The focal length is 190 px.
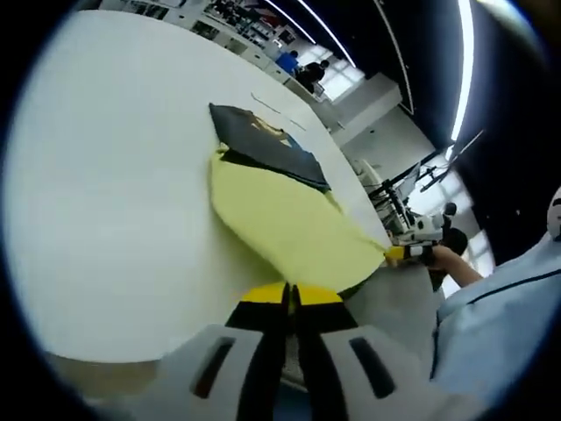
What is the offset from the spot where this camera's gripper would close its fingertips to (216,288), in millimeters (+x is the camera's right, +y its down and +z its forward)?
(-68, 29, 33)

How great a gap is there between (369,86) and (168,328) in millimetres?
5051

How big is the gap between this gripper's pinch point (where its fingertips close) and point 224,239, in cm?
10.2

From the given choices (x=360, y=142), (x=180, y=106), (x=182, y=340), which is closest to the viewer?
(x=182, y=340)

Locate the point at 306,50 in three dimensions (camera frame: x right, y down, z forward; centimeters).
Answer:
(62.4, -546.2, 472.9)

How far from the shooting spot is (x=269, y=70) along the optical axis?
1.99 m

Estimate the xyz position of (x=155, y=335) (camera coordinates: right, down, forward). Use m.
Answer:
(-0.104, 0.101, 0.089)

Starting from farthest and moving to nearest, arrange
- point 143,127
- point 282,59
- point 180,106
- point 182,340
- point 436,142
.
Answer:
point 436,142 > point 282,59 > point 180,106 > point 143,127 > point 182,340

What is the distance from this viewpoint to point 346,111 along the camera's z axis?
3.94 metres

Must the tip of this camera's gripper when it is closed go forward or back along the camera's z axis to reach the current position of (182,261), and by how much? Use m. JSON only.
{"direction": "forward", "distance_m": 0.023}

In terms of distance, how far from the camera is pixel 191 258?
15.7 centimetres

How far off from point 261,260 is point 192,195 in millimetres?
116

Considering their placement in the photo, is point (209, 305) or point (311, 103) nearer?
point (209, 305)

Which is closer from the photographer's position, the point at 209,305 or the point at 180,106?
the point at 209,305

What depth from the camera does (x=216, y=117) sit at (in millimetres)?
302

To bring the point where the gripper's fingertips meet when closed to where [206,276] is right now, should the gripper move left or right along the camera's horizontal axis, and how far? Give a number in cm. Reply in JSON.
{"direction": "left", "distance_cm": 7.7}

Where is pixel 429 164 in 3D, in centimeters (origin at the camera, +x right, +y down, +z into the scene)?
(365.2, -109.5, 369.0)

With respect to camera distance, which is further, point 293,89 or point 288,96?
point 293,89

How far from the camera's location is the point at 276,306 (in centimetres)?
8.9

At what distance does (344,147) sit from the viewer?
5.05 metres

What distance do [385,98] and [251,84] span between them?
4.28 metres

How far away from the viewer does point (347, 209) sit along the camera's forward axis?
56.2 cm

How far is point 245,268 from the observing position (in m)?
0.20

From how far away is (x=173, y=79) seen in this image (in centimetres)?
27.2

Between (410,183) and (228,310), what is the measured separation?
135.3cm

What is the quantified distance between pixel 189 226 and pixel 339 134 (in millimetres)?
4595

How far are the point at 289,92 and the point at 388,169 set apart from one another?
4218 mm
